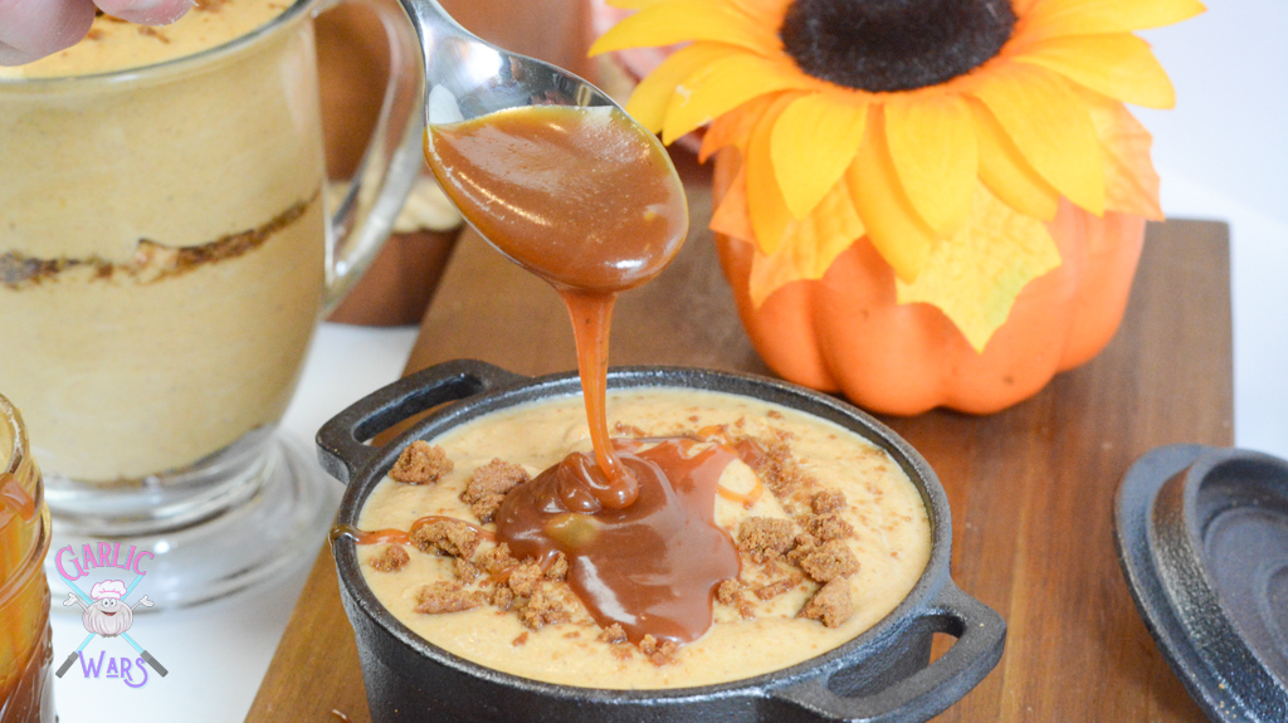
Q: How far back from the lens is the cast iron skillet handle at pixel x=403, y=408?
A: about 411 mm
